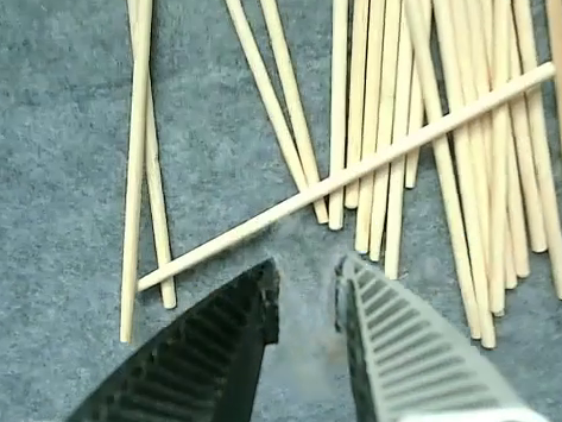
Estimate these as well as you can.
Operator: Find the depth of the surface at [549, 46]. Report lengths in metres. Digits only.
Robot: 0.190
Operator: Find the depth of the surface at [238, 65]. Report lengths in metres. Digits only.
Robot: 0.209
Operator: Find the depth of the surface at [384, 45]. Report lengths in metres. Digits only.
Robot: 0.194
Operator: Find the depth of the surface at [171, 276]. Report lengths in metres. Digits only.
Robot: 0.234
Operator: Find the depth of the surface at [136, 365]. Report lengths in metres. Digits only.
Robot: 0.099
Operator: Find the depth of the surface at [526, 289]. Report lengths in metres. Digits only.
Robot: 0.212
